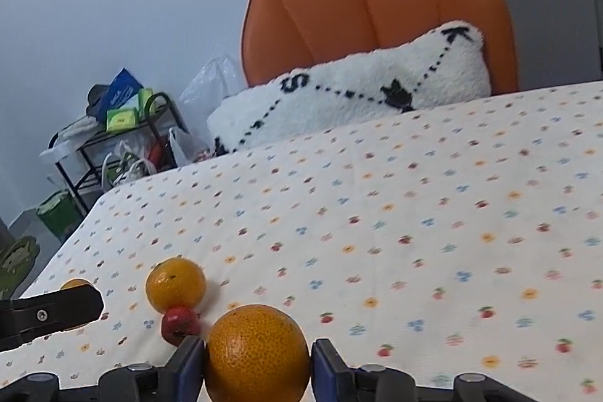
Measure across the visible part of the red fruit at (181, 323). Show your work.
Real span ≈ 2.6 cm
Edges: (160, 333), (198, 315)
Span in pixels = √((198 - 160)² + (333 - 315)²) = 42 px
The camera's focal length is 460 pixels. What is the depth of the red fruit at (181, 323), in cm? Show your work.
Depth = focal length · real span / span in pixels = 460 · 2.6 / 42 = 28.5 cm
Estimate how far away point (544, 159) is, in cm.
28.5
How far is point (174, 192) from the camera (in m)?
0.463
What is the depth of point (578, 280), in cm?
19.9
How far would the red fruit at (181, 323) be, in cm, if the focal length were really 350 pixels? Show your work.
Depth = focal length · real span / span in pixels = 350 · 2.6 / 42 = 21.7 cm
